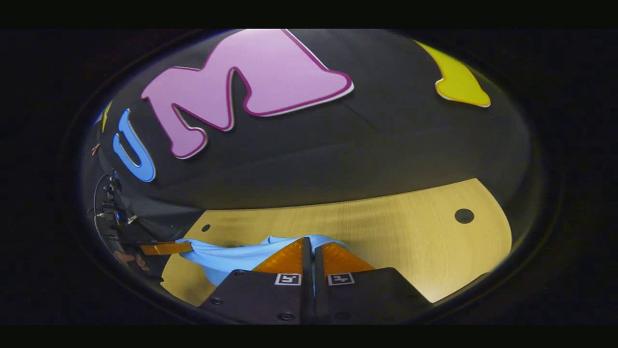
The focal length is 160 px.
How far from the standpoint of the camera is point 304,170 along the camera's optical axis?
1.045 ft

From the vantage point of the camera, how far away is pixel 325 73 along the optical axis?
162 mm

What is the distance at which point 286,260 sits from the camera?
0.090 meters

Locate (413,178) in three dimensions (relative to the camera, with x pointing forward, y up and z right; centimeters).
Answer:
(31.3, -0.2, 25.1)

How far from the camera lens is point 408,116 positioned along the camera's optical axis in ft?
0.663

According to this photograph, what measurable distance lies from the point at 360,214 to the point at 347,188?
0.093 metres

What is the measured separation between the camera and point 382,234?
29.7cm

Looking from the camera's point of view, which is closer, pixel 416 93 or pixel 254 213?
pixel 416 93

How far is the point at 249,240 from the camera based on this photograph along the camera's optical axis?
0.408 metres

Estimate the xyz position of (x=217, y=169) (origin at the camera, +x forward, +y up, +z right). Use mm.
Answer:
(327, 23, -224)

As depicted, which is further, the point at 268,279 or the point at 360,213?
the point at 360,213

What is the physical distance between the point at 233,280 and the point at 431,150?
371 mm

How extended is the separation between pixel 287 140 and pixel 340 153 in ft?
0.333

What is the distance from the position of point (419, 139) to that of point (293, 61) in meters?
0.264

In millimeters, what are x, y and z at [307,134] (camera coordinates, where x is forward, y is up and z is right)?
(252, 84, -4)

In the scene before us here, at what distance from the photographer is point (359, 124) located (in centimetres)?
23.0

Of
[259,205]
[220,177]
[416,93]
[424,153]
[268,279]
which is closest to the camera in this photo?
[268,279]

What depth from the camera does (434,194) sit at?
32.8 centimetres

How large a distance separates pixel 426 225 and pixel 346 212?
0.705 feet

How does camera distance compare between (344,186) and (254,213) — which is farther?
(254,213)

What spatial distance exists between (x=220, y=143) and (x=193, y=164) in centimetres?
13.1

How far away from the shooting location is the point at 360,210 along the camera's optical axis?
1.284ft

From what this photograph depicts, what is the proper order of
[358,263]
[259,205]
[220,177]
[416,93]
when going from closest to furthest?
[358,263], [416,93], [220,177], [259,205]
